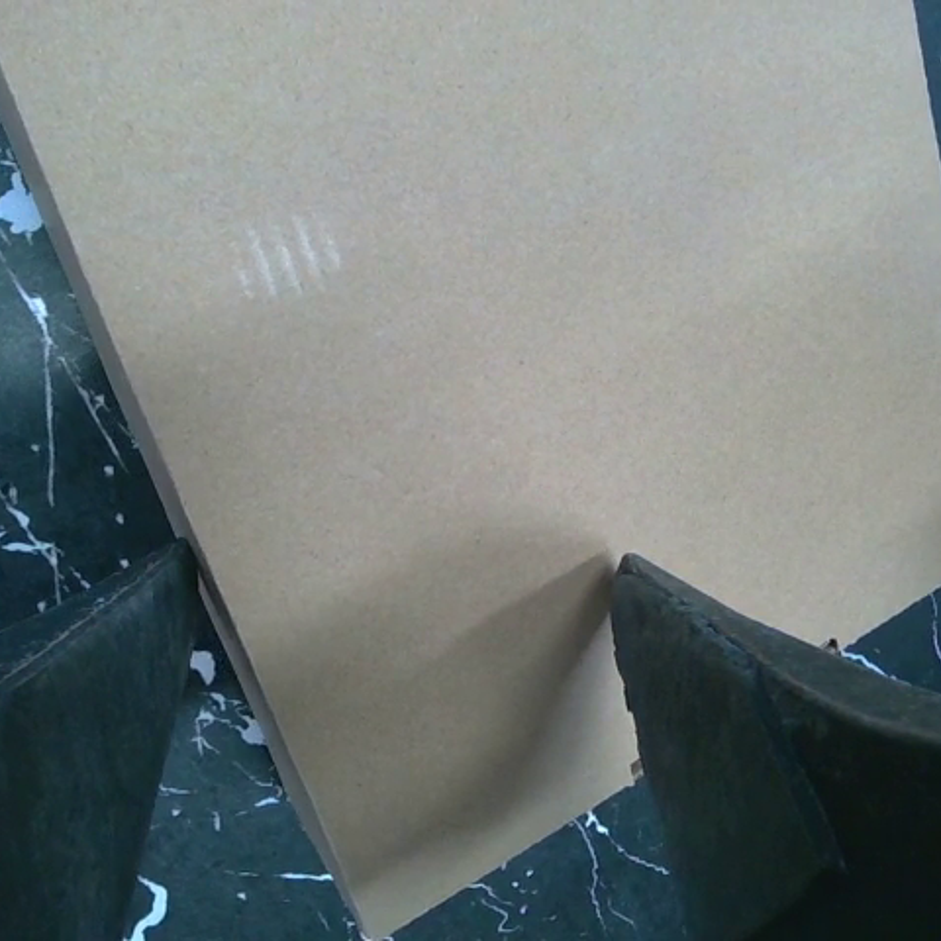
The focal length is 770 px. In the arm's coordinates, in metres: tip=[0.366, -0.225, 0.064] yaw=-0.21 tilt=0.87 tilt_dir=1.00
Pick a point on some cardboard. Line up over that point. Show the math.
Cardboard: pixel (479, 298)
Where the gripper would land: (402, 573)
Error right in the image ≈ 0.009 m
Error up in the image ≈ 0.051 m
Image right, in the arm's axes = (cos(yaw), sin(yaw)) = (cos(-0.21), sin(-0.21)) = (0.978, -0.208)
Image up, in the arm's axes = (-sin(yaw), cos(yaw)) = (0.208, 0.978)
Move = error right * image right + error up * image up = 0.009 * (0.978, -0.208) + 0.051 * (0.208, 0.978) = (0.019, 0.048) m
Goal = tip + move = (0.366, -0.225) + (0.019, 0.048) = (0.385, -0.177) m
Distance to move = sqrt(0.019^2 + 0.048^2) = 0.052 m
Lined up before the move (within 0.02 m)? 0.052 >= 0.02, so no
